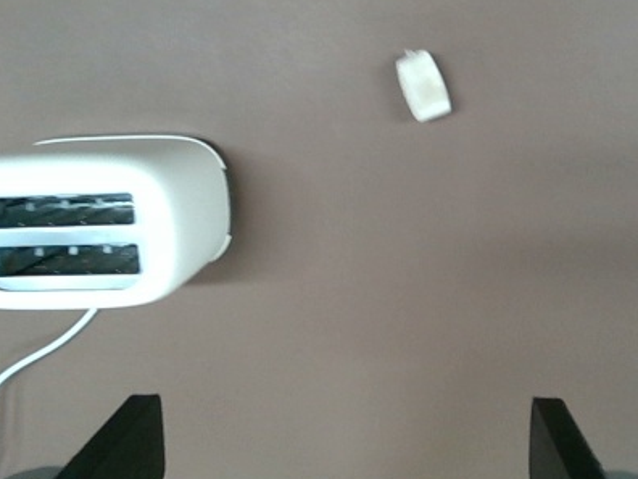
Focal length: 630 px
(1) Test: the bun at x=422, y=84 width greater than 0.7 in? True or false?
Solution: true
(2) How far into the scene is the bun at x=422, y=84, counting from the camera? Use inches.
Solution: 23.9
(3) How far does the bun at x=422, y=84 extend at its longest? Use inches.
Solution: 2.7
